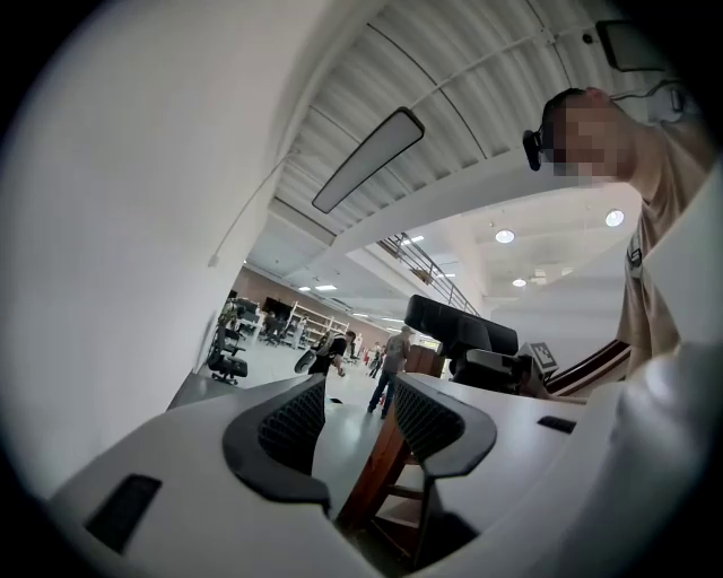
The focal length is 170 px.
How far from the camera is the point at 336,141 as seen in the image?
1058mm

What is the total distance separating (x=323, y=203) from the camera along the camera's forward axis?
4.445ft

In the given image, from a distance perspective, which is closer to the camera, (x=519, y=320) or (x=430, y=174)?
(x=430, y=174)

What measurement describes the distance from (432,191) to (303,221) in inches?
69.37

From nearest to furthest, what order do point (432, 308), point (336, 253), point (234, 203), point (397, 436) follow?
point (432, 308), point (397, 436), point (234, 203), point (336, 253)

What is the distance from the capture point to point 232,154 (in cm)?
50.9

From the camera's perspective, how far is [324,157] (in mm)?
1234

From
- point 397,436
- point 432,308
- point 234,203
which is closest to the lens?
point 432,308

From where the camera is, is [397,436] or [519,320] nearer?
[397,436]

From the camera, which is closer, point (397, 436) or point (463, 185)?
point (397, 436)

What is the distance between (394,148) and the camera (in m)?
0.726

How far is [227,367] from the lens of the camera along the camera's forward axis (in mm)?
1760

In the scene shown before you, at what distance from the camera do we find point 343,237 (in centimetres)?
228.0

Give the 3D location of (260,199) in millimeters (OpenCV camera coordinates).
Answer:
(-998, -912, 1435)

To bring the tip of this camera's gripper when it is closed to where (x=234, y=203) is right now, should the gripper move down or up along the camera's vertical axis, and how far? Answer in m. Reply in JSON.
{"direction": "up", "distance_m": 0.625}

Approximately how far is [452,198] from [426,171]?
0.288m

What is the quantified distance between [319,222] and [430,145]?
180.8 cm

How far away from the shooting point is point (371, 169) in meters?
0.905

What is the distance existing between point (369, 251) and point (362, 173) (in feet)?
5.822

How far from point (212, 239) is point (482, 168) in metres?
1.798

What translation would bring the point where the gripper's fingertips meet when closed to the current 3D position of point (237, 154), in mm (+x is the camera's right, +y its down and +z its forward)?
(-570, -680, 442)

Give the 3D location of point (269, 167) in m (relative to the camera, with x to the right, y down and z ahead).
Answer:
(-0.728, -0.985, 1.091)

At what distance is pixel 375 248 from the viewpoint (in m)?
2.754

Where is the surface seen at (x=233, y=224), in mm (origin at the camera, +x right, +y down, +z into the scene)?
(-981, -515, 1086)

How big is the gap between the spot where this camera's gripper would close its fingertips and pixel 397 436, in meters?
0.895

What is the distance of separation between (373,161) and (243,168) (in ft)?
2.406

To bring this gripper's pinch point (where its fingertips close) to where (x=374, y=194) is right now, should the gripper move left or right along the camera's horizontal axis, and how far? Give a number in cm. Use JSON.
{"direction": "right", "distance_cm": 12.2}
